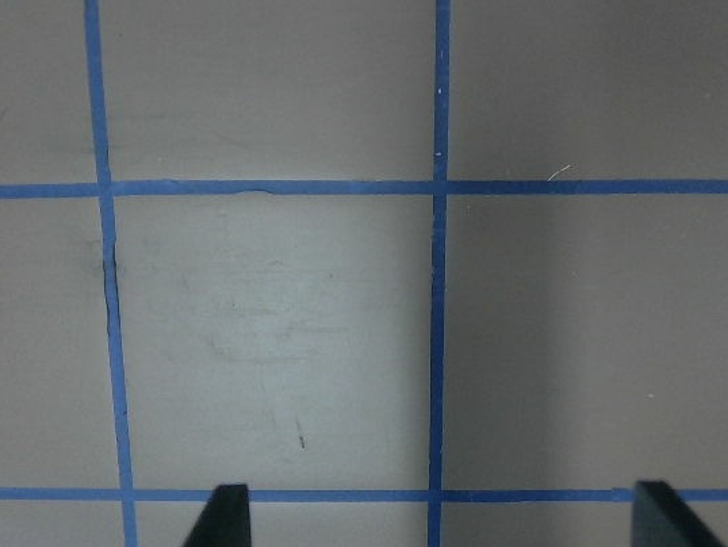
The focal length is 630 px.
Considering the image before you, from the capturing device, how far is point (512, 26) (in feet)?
1.41

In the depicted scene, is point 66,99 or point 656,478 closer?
point 66,99

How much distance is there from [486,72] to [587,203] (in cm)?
11.9

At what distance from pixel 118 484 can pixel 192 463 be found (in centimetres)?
6.2

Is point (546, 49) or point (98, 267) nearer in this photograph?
point (546, 49)

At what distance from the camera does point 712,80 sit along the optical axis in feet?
1.41

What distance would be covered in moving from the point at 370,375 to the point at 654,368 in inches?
8.45

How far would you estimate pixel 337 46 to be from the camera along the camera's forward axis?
0.44 m

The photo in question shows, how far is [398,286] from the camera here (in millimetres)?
464

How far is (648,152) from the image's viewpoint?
0.44m

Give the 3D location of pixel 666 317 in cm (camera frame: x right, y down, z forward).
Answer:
(22.5, 3.3, 45.9)

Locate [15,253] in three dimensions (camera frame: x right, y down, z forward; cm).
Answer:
(-25.6, -1.4, 47.1)

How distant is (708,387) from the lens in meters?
0.47

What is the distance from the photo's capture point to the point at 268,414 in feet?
1.59

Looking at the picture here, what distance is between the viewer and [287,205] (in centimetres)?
45.7

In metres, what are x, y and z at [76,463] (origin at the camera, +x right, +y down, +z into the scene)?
(-0.224, 0.148, 0.498)

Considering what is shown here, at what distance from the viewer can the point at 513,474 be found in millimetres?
485

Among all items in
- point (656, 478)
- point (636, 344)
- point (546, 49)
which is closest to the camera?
point (546, 49)

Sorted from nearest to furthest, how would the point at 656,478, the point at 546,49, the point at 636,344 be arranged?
the point at 546,49 → the point at 636,344 → the point at 656,478

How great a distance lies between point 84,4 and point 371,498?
416 millimetres

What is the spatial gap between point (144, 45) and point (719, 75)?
0.40 metres

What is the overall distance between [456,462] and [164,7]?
1.291 ft
